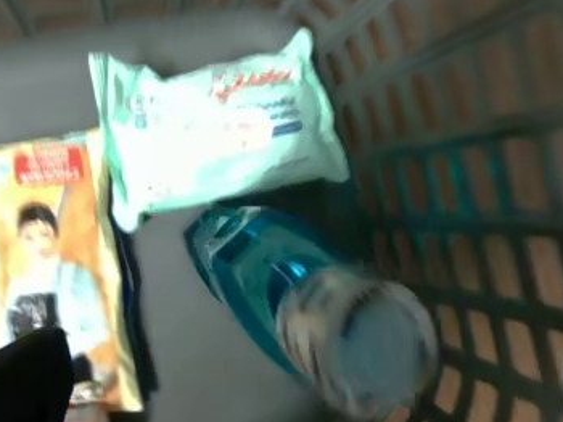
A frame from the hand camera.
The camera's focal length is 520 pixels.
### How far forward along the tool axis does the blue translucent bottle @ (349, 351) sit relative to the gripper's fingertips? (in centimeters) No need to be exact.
2 cm

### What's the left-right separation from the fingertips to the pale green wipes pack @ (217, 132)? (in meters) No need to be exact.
left 0.05 m

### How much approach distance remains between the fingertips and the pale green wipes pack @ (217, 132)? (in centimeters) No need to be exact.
16 cm

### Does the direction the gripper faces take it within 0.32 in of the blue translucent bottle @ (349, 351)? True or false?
false

